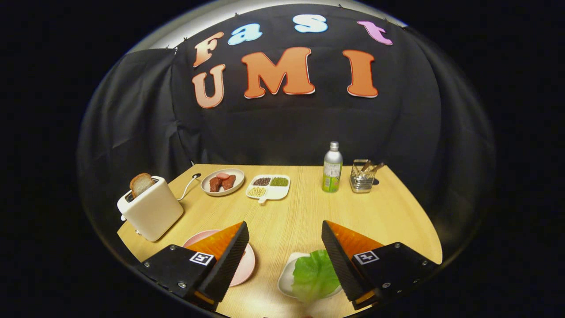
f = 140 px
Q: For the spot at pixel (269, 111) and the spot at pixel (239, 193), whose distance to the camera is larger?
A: spot at pixel (269, 111)
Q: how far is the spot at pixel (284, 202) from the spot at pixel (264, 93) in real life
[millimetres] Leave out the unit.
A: 598
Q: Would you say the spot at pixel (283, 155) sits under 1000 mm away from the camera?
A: Yes
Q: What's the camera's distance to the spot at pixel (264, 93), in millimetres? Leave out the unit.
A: 653
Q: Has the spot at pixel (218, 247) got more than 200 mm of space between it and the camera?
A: No
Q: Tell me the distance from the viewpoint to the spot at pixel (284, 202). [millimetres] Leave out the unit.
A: 456
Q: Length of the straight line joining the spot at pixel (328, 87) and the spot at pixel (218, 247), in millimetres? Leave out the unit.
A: 726
